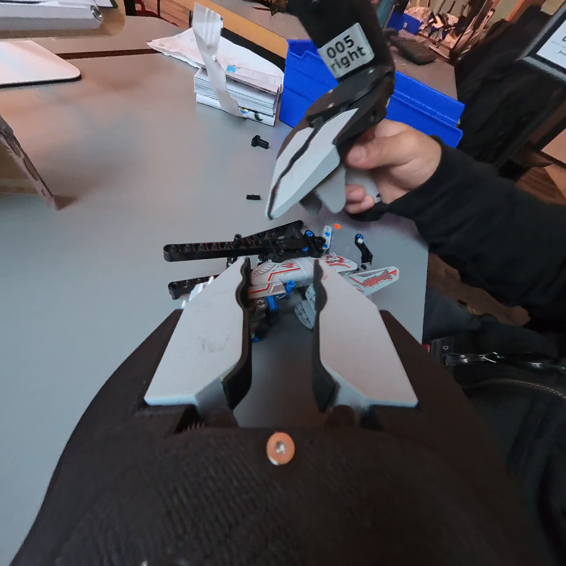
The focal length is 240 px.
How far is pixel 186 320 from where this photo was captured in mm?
88

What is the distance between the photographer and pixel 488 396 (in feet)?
0.70

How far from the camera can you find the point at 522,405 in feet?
0.64

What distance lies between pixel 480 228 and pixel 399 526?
1.054ft

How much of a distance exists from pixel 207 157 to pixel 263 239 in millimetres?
200

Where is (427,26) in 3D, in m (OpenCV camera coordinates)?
(1.622, -2.886, 2.674)

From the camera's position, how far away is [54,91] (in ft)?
0.96

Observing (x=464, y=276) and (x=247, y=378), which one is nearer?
(x=247, y=378)

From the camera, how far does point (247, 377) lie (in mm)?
78

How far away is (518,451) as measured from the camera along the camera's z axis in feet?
0.60

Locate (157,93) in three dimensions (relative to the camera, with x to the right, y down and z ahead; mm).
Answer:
(-191, -289, 361)

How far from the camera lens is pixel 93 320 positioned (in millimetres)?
157

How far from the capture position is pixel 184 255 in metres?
0.14

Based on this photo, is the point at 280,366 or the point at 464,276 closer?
the point at 280,366

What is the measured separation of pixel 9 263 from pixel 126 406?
0.18m

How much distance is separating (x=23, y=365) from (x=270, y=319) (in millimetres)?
147

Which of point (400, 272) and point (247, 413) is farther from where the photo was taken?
point (400, 272)
